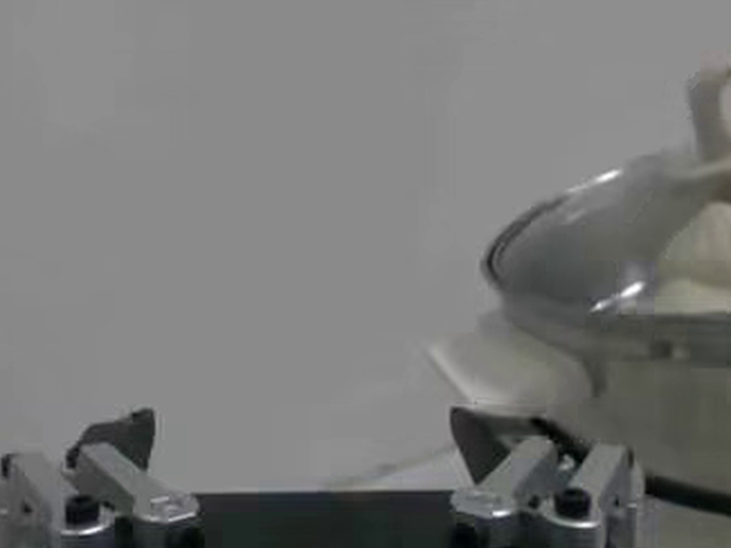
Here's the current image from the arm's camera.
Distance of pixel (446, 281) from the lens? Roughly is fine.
About 0.64 meters from the camera.
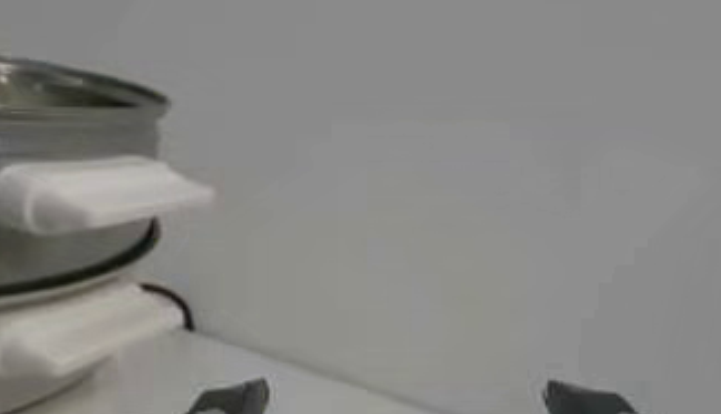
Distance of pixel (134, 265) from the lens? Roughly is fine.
About 0.35 meters from the camera.
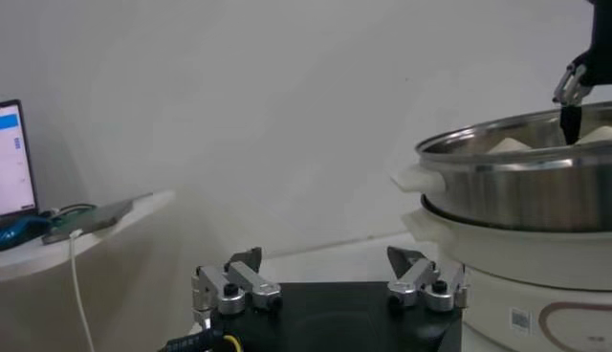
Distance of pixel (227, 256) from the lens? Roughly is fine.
About 0.75 meters from the camera.
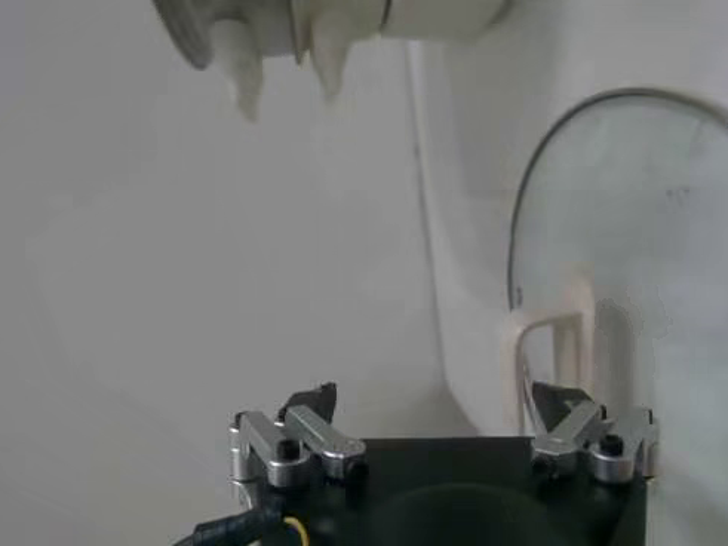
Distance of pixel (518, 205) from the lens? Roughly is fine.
About 0.37 meters from the camera.
